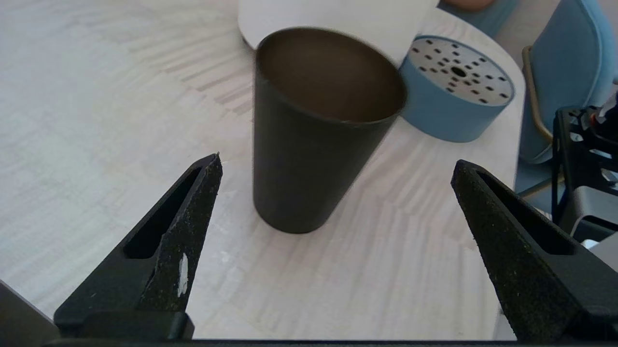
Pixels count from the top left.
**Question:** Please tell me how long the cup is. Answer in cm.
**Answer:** 12.6 centimeters.

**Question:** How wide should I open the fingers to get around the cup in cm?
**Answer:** 7.6 centimeters.

